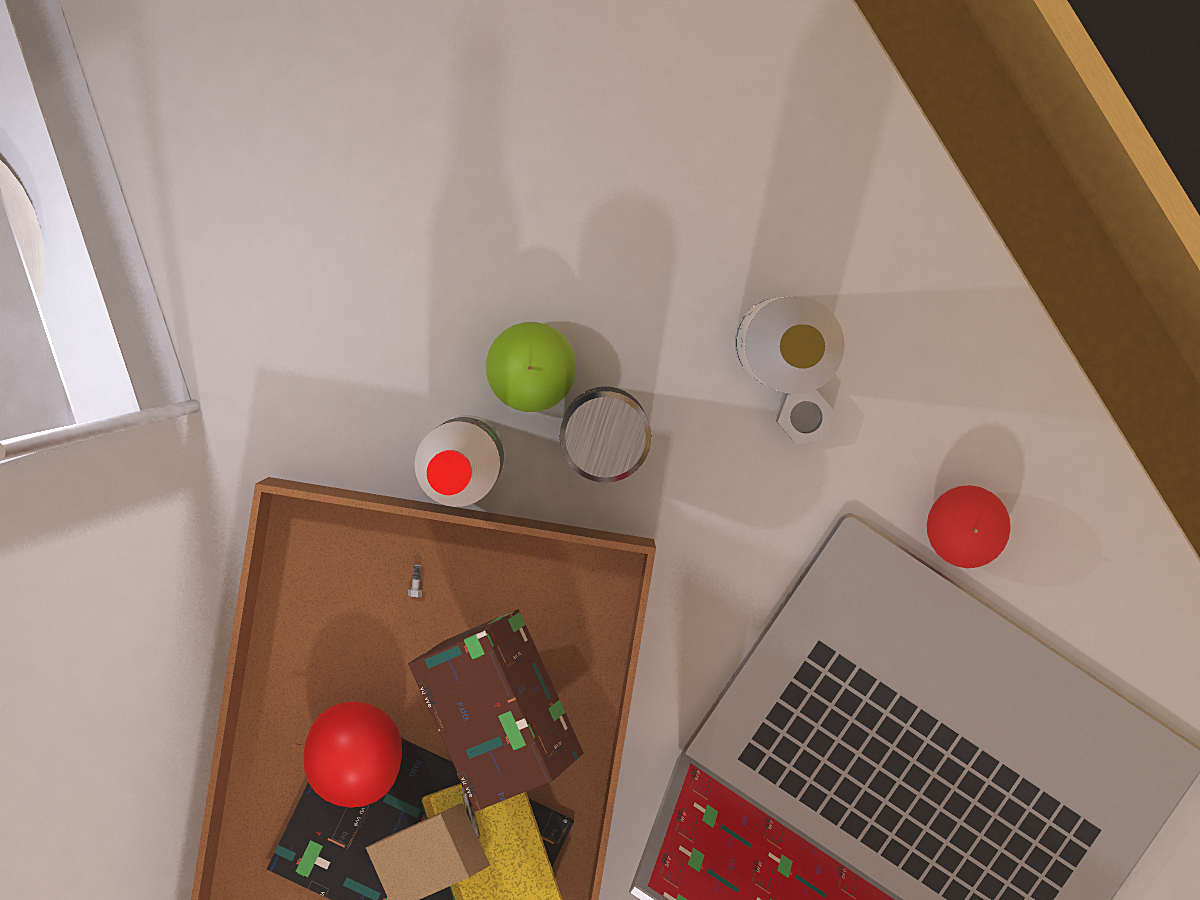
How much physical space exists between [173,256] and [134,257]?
29 mm

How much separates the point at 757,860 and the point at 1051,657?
27.9 cm

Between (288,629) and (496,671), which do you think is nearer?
(496,671)

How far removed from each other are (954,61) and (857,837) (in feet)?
2.27

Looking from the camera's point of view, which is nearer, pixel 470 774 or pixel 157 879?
pixel 470 774

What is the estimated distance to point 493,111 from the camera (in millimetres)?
1911

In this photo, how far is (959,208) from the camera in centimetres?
191.5

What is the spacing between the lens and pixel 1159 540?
75.93 inches

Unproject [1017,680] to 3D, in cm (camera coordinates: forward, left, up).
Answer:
(192.2, -32.0, -17.7)

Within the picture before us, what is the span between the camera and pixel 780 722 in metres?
1.92

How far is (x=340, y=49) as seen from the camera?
1.91 metres

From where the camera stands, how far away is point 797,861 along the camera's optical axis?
1887 millimetres

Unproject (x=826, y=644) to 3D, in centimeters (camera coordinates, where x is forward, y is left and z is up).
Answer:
(192.1, -17.4, -14.9)

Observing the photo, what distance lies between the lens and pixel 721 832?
1.86 metres

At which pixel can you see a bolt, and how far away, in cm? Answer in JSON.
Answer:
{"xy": [415, 582], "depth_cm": 192.0}

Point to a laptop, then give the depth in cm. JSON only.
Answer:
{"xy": [909, 754], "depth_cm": 192.5}

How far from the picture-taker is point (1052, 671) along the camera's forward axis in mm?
1922

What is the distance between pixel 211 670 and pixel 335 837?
0.526ft
